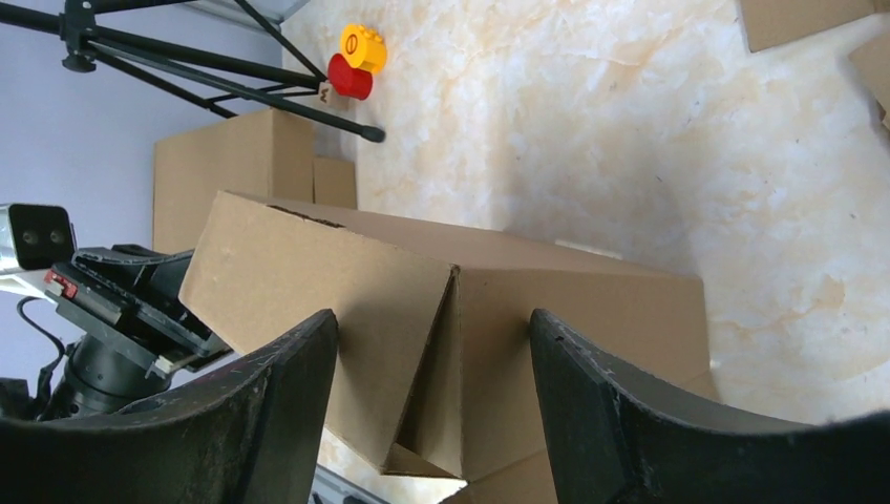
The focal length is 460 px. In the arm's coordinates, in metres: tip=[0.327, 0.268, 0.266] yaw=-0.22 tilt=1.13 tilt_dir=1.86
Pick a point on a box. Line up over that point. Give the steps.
Box: at (433, 288)
Spot straight below the gripper: (433, 317)
Error right in the image ≈ 0.015 m
Error up in the image ≈ 0.010 m
Image right, in the arm's axes = (cos(yaw), sin(yaw)) = (cos(-0.22), sin(-0.22)) = (0.976, -0.218)
Image up, in the arm's axes = (-sin(yaw), cos(yaw)) = (0.218, 0.976)
Move = error right × image right + error up × image up = 0.015 × (0.976, -0.218) + 0.010 × (0.218, 0.976) = (0.017, 0.006) m
Target = tip + move = (0.327, 0.268) + (0.017, 0.006) = (0.344, 0.274) m
Distance to move = √(0.017² + 0.006²) = 0.018 m
Lined up before moving (within 0.02 m)? 0.018 < 0.02, so yes
